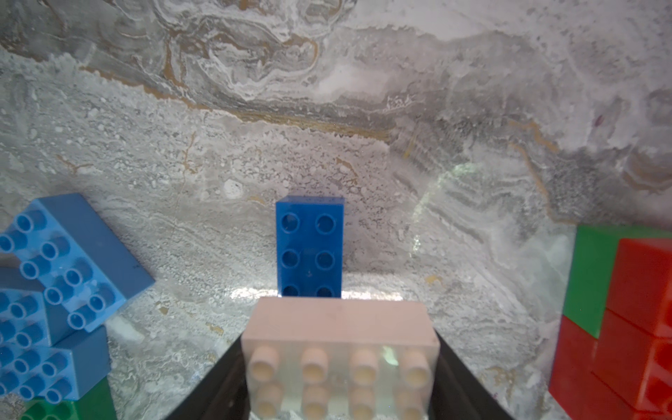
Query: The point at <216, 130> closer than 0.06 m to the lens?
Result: No.
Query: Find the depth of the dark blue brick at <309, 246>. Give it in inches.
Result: It's 4.4 in away.
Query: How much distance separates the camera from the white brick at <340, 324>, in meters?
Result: Estimated at 0.075 m.
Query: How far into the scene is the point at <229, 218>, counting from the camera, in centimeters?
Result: Its depth is about 13.2 cm.
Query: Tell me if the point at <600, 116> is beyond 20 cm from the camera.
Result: No.
